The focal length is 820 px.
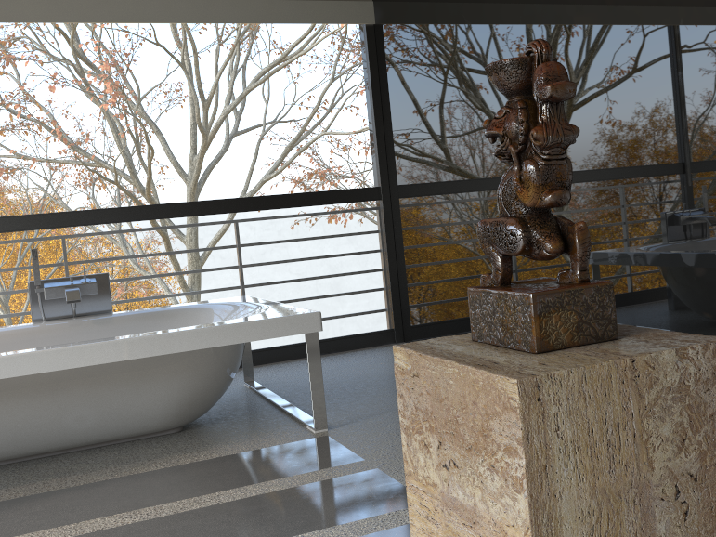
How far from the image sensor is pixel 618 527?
88 centimetres

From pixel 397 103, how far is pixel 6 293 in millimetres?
4407

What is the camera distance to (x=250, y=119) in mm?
7176

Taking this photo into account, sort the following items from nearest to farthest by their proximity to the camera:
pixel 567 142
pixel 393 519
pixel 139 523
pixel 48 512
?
1. pixel 567 142
2. pixel 393 519
3. pixel 139 523
4. pixel 48 512

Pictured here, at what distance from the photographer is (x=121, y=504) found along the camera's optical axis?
283 centimetres

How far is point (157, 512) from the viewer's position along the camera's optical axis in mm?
2700

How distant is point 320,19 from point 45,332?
2.65 m

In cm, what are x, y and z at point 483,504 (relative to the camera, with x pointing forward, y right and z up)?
(94, 14, -27)

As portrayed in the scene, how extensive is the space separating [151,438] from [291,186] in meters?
3.88

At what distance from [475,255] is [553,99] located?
3.66 m

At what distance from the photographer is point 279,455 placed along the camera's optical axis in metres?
3.20

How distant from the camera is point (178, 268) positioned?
18.1 metres

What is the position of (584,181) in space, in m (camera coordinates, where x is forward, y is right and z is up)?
(3.57, 1.00, 0.38)

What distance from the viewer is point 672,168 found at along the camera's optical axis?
120 inches

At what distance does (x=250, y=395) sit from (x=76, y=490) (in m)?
1.45

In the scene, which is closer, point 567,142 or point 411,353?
point 567,142

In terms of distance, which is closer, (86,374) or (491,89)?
(86,374)

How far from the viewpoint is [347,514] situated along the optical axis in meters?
2.49

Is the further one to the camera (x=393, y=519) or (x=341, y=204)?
(x=341, y=204)

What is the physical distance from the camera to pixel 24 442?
342cm

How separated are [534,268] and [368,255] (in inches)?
146

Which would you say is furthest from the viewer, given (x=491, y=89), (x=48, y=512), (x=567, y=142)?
(x=491, y=89)

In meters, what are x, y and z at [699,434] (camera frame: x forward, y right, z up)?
(0.92, 0.39, -0.19)
